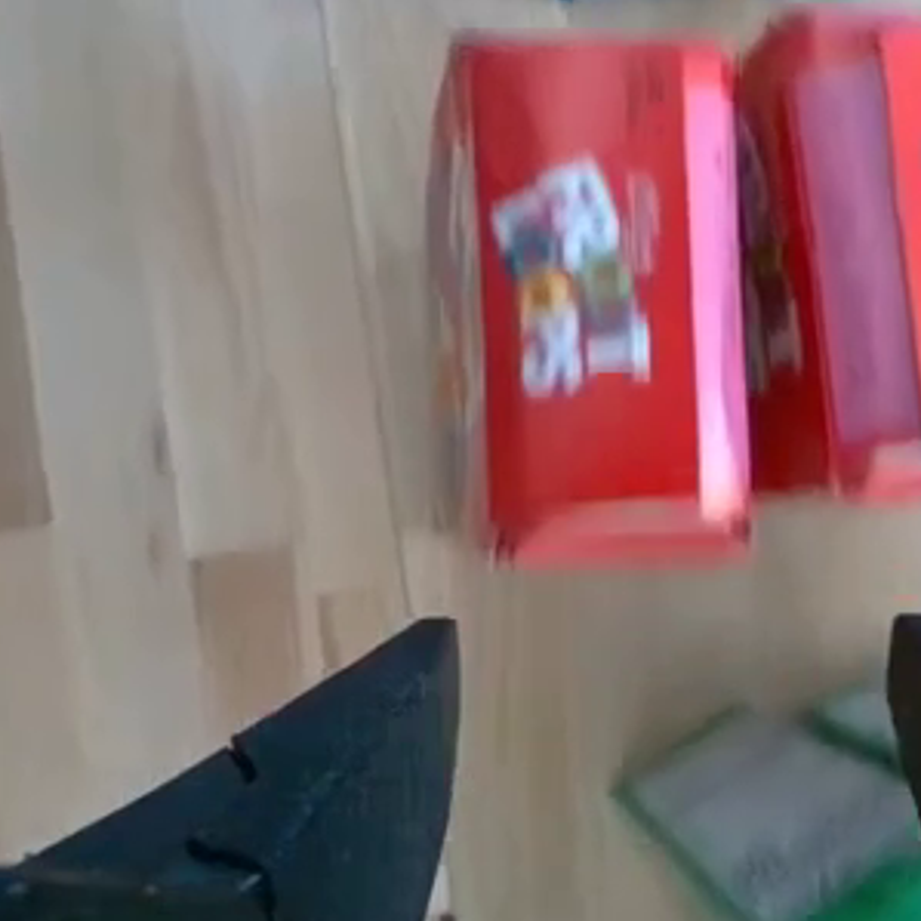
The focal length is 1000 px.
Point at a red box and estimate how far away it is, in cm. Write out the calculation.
Position in the image: (583, 158)
Opposite edges: (575, 39), (597, 559)
Size in the image = √((597 - 575)² + (559 - 39)²) = 520 px
Physical size ≈ 7.0 cm
Distance from the camera = focal length × physical size / size in the image = 1000 × 7.0 / 520 = 13.5 cm
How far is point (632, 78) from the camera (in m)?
0.133
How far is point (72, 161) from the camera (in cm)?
37.2
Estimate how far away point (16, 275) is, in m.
0.365
